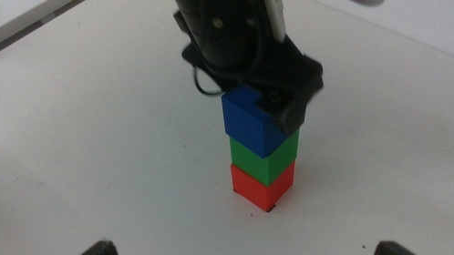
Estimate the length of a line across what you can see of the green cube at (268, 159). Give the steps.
Physical size ≈ 6.6 cm
Endpoints: (233, 163), (295, 157)
Size in pixels = √((295 - 233)² + (163 - 157)²) = 62 px
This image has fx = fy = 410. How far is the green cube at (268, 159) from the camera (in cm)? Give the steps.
Depth = focal length · physical size / size in pixels = 410 · 6.6 / 62 = 43.6 cm
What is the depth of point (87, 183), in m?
0.513
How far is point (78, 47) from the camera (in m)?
0.669
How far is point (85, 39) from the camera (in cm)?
68.0
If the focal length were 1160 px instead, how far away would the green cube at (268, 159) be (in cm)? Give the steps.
Depth = focal length · physical size / size in pixels = 1160 · 6.6 / 62 = 123.5 cm
